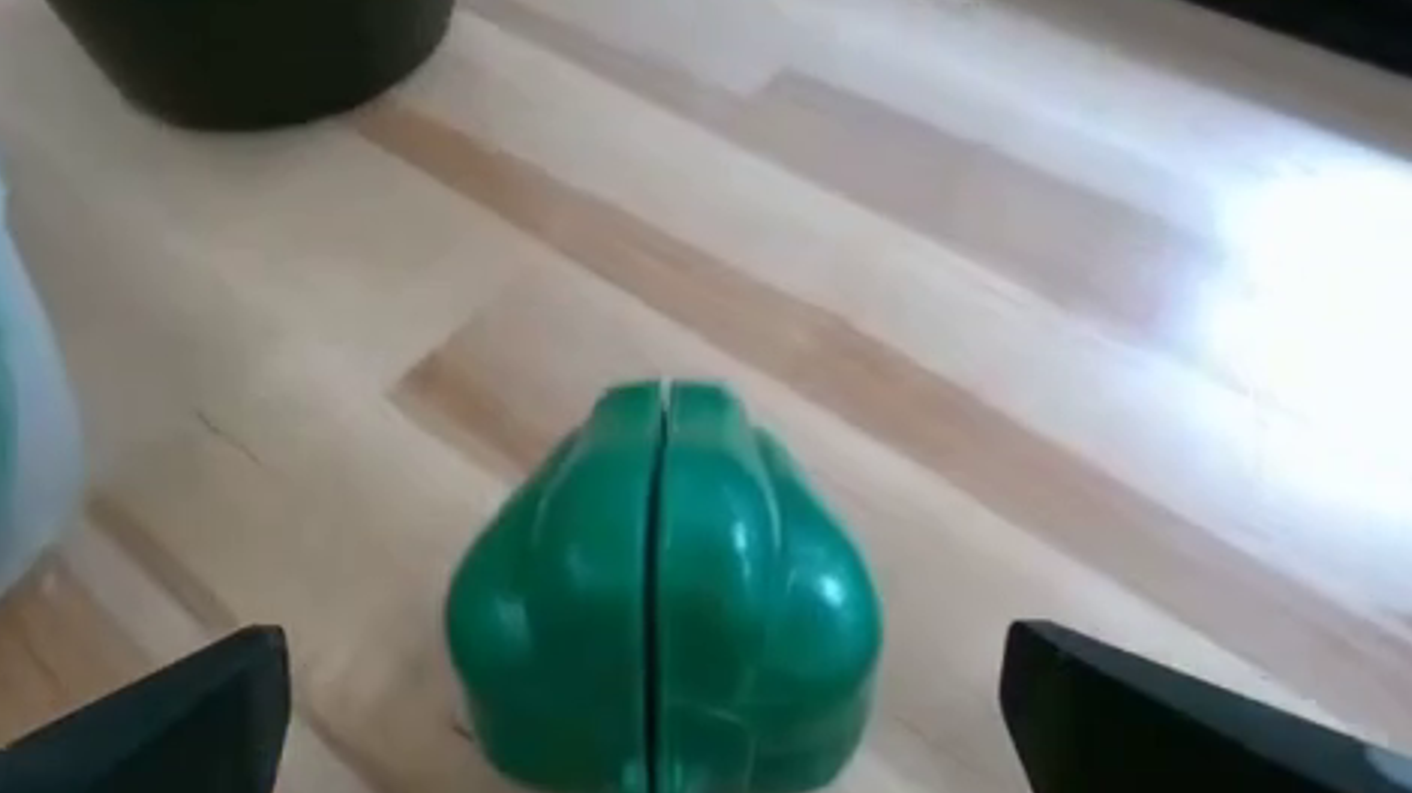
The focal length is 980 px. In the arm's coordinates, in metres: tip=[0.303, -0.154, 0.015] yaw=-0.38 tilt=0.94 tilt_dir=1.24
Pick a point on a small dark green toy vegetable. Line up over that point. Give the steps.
Small dark green toy vegetable: at (659, 644)
Where the gripper would land: (660, 662)
Gap right in the picture: about -0.001 m
Gap up in the picture: about -0.004 m
Picture right, in the arm's axes = (cos(yaw), sin(yaw)) = (cos(-0.38), sin(-0.38)) = (0.929, -0.371)
Picture up, in the arm's axes = (-sin(yaw), cos(yaw)) = (0.371, 0.929)
Move = gap right * picture right + gap up * picture up = -0.001 * (0.929, -0.371) + (-0.004) * (0.371, 0.929) = (-0.002, -0.003) m
Goal = tip + move = (0.303, -0.154) + (-0.002, -0.003) = (0.301, -0.157) m
Length of the move = sqrt((-0.002)^2 + (-0.003)^2) = 0.004 m
Lined up before the move (within 0.02 m)? 0.004 < 0.02, so yes
